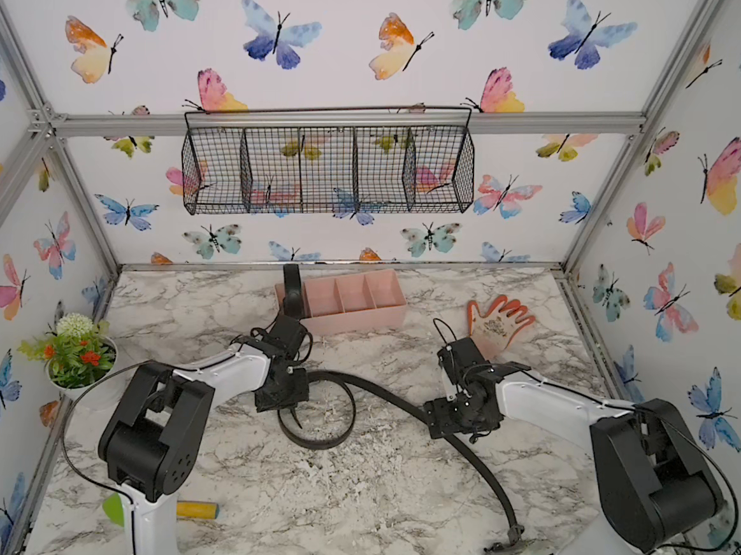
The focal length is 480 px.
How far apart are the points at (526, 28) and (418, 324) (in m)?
0.608
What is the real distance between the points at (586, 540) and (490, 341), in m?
0.538
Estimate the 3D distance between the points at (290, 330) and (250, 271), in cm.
46.9
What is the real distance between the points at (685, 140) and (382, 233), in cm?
62.9
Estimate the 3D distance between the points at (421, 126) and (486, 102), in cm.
14.2
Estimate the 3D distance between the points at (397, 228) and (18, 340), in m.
0.868
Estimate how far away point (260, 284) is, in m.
1.194
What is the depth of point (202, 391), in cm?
53.3
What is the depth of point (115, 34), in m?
0.850
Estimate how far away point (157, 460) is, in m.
0.512
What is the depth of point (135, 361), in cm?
105.7
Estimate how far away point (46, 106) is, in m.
0.925
